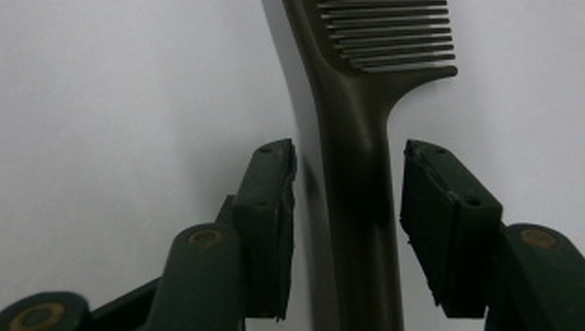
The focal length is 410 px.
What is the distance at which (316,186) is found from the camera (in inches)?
4.72

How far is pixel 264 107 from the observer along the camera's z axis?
0.369 ft

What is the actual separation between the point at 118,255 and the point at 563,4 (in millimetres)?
159

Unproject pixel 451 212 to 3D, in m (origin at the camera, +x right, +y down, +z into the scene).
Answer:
(0.027, 0.008, 0.068)

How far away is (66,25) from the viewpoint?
9.8cm

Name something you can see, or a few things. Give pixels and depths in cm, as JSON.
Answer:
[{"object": "dark brown plastic comb", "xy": [359, 113], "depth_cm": 9.0}]

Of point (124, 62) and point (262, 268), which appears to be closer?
point (262, 268)

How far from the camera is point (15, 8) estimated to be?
0.312 ft

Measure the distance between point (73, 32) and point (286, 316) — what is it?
97 millimetres

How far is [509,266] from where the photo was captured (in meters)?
0.061

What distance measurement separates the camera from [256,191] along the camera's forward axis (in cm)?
7.4

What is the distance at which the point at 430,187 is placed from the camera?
0.076m

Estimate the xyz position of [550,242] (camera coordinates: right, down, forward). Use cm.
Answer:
(4.1, 1.2, 6.2)

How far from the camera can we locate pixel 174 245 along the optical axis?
0.067 metres

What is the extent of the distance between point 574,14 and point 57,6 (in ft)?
0.516

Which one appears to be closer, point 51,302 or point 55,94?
point 51,302

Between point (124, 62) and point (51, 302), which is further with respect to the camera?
point (124, 62)

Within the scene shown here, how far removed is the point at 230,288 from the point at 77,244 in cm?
6.8
